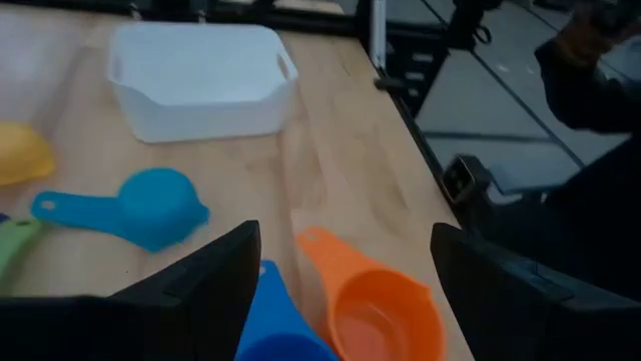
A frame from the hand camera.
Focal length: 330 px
> If the handle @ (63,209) were turned to face away from the orange cup, which way would it face in the image, left or right?
left
> A robot computes the horizontal offset from the orange cup to the handle in image pixels, with x increasing rightward. Is that offset negative or positive?
negative
> If your eyes travel up the frame, which of the orange cup or the handle is the final one they meet?
the handle
